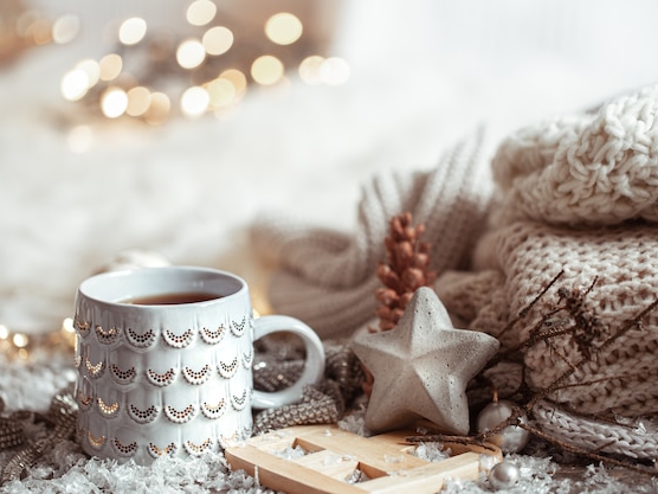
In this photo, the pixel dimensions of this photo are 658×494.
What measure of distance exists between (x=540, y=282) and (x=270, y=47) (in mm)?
1279

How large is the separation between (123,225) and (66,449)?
1.82ft

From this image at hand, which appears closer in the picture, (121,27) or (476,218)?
(476,218)

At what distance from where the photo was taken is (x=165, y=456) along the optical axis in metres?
0.55

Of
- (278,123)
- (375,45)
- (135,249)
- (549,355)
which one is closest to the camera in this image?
(549,355)

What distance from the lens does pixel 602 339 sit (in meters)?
0.53

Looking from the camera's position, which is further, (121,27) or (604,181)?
(121,27)

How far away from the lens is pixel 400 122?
1253 mm

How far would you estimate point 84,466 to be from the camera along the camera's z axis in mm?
555

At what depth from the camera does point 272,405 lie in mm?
634

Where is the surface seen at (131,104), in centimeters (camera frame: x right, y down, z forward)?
(-41, -30, 159)

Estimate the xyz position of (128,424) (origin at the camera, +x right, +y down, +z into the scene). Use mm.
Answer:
(-145, 128, 550)

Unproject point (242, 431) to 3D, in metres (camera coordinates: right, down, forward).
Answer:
(-0.07, 0.14, 0.59)

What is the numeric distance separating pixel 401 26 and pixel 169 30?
59 centimetres

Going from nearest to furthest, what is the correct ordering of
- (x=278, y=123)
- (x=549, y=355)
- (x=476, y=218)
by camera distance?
1. (x=549, y=355)
2. (x=476, y=218)
3. (x=278, y=123)

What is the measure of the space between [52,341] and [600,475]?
61 cm

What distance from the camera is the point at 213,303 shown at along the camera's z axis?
552 millimetres

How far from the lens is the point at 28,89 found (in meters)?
1.63

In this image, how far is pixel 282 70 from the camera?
66.5 inches

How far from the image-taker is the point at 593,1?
4.09 ft

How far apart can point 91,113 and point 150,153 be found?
1.12ft

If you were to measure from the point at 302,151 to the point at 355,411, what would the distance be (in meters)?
0.66
